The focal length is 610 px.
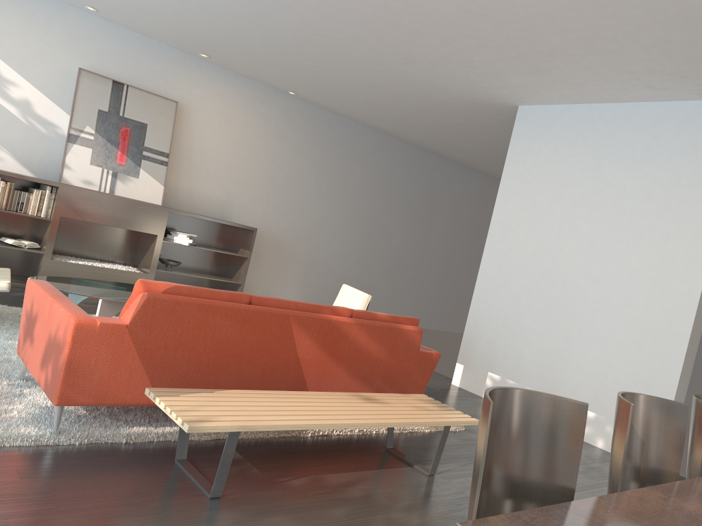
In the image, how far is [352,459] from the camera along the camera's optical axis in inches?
144

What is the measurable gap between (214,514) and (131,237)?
5060mm

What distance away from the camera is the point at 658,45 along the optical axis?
14.3ft

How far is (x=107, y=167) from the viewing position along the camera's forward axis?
7.11 metres

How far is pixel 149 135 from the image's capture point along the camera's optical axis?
293 inches

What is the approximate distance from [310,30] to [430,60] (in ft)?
3.86

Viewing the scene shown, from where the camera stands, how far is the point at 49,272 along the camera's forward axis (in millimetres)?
6568

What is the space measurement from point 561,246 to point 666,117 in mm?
1475

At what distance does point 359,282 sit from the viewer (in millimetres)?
10279

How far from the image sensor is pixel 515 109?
22.5ft

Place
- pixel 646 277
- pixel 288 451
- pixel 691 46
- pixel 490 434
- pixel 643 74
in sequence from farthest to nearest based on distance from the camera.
pixel 646 277 → pixel 643 74 → pixel 691 46 → pixel 288 451 → pixel 490 434

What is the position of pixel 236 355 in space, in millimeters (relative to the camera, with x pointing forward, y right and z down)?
(3388, -636, 543)

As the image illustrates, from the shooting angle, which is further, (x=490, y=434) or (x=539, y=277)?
(x=539, y=277)

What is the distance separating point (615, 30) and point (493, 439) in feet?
11.9

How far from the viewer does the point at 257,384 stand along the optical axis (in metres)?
3.55

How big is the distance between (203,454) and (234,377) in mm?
443

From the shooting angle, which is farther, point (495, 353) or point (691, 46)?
point (495, 353)

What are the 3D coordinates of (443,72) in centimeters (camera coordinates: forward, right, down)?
(613, 93, -186)

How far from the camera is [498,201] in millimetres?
6655

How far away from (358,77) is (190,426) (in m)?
5.31

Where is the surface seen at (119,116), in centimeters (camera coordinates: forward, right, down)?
(721, -274, -167)

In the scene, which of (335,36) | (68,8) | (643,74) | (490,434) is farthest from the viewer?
(68,8)

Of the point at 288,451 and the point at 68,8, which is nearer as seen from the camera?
the point at 288,451
